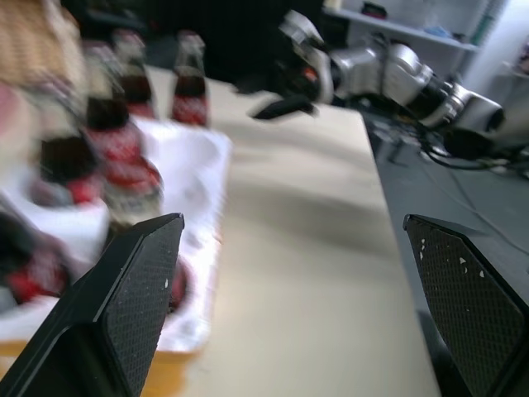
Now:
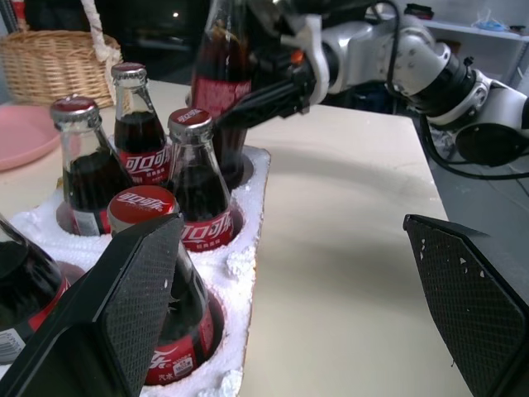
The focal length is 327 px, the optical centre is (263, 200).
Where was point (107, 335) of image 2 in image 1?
on the gripper
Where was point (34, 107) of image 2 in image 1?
out of view
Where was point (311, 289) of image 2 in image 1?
[266, 263]
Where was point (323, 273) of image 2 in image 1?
[277, 249]
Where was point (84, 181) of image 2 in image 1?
[55, 155]
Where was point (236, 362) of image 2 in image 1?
[204, 317]
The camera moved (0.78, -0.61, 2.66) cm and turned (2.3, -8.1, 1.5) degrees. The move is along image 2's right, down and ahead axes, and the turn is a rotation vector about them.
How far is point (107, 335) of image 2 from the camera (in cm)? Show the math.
In image 1: it moves with the camera, so can't triangulate
Depth by eye ≈ 5.7 cm
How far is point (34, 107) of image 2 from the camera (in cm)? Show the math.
In image 1: out of view, so can't triangulate
Depth by eye ≈ 55.4 cm
